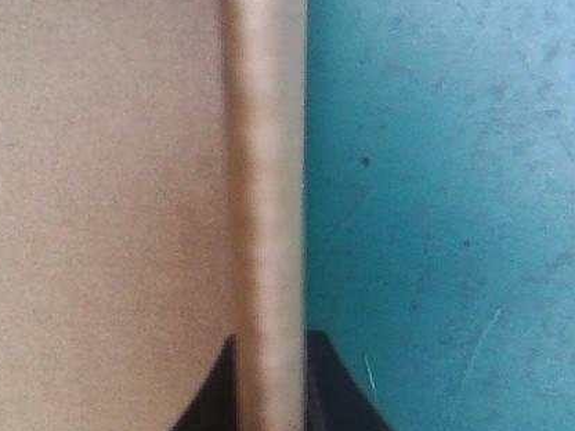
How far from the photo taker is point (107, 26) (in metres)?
0.163

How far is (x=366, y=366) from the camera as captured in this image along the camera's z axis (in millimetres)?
180

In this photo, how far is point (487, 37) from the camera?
0.521 feet

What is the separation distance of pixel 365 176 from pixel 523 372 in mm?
62

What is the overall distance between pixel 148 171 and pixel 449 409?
9.8 centimetres

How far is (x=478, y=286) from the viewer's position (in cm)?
17.1

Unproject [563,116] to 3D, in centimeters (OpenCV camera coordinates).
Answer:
(6.3, -2.3, 15.9)

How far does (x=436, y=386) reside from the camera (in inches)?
6.99

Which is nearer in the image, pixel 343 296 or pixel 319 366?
pixel 319 366

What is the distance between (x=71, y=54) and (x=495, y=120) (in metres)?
0.103

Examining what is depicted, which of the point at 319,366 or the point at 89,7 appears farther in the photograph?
the point at 89,7

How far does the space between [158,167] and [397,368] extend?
0.262 ft

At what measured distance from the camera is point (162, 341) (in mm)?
177

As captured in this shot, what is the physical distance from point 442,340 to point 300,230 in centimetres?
4.6

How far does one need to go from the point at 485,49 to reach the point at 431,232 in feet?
0.148

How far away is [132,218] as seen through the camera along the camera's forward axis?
0.172 metres

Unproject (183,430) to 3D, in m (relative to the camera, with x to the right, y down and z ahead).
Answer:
(-0.013, 0.027, 0.087)

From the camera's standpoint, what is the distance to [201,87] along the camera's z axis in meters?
0.163

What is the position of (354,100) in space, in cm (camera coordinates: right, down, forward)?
(1.6, -2.8, 16.7)

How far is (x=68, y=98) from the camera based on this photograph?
0.551 feet
